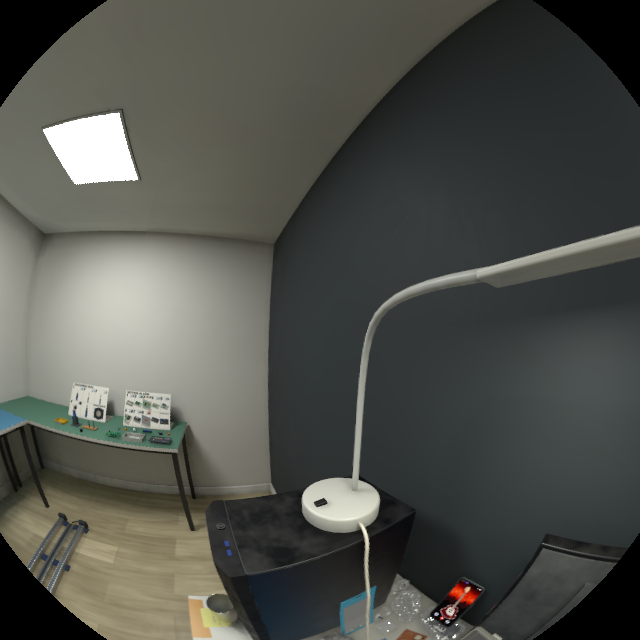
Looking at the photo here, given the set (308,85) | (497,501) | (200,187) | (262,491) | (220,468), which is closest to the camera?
(497,501)

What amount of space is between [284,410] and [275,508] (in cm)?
120.3

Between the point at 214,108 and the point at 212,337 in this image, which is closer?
the point at 214,108

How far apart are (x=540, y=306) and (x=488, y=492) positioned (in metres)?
0.36

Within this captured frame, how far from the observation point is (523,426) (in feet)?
0.85

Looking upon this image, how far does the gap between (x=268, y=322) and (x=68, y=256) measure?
2.26 meters

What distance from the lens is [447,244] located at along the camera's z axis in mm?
450

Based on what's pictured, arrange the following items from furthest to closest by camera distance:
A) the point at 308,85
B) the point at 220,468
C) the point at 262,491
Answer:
the point at 262,491 > the point at 220,468 > the point at 308,85

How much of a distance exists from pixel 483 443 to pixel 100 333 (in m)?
2.50

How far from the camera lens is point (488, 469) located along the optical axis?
0.30m

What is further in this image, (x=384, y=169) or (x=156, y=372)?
(x=156, y=372)

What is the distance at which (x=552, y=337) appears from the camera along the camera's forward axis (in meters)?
0.24

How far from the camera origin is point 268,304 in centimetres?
209.4

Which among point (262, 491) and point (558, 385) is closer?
point (558, 385)

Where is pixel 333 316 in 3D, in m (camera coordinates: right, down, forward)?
(0.055, -0.014, 0.941)

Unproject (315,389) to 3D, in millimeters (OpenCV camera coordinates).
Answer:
(-21, 327, 1057)

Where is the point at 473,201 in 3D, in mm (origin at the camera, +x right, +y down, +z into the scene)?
(329, -254, 374)

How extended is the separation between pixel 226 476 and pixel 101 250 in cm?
245.9

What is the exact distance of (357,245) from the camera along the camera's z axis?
0.80 meters

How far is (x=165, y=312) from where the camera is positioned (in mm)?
1689

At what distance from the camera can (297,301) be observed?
4.500 ft

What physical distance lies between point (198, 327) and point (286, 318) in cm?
85.7

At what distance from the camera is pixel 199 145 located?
853 millimetres
